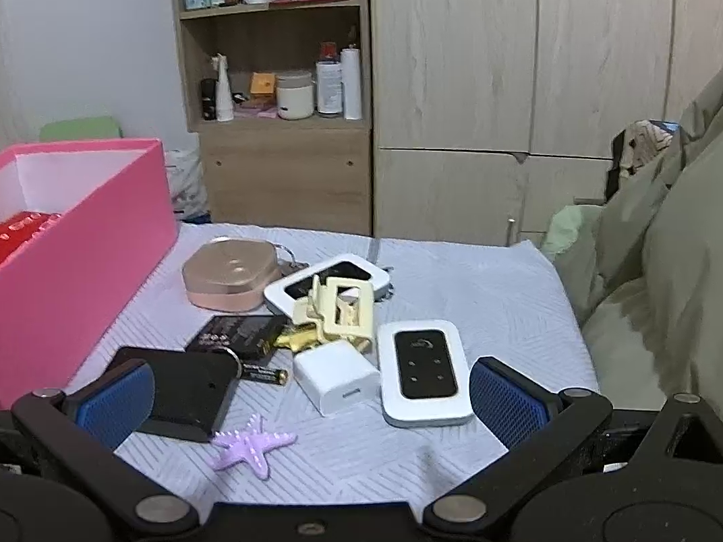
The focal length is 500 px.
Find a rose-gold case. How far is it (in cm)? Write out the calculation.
Position in the image: (231, 282)
Edges: (182, 275), (280, 275)
Size in pixels = 280 - 182 = 98 px
Real size: about 8.4 cm
Depth = focal length * real size / size in pixels = 500 * 8.4 / 98 = 42.9 cm
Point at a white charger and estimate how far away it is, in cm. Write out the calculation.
Position in the image: (336, 377)
Edges: (302, 389), (371, 363)
Size in pixels = sqrt((371 - 302)^2 + (389 - 363)^2) = 74 px
Real size: about 4.8 cm
Depth = focal length * real size / size in pixels = 500 * 4.8 / 74 = 32.4 cm
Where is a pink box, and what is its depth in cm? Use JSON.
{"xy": [13, 255], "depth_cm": 28.4}
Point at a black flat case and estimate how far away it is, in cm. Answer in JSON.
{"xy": [188, 391], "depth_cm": 30.5}
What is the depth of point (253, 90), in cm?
135.6
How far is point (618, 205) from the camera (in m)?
0.48
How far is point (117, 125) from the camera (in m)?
1.62
